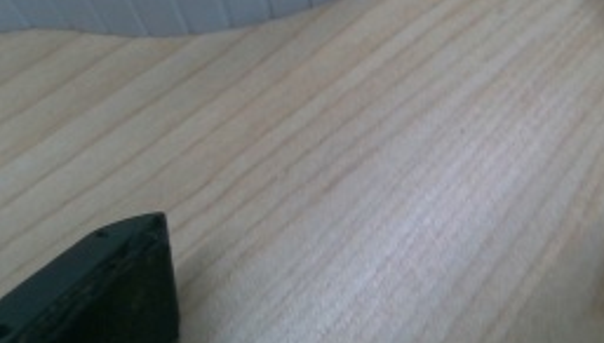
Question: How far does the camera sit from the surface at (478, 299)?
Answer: About 0.09 m from the camera.

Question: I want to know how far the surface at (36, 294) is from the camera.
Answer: About 0.06 m from the camera.

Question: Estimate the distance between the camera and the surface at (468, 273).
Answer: Roughly 0.09 m from the viewpoint.

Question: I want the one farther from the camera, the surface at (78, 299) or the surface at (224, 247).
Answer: Farther: the surface at (224, 247)

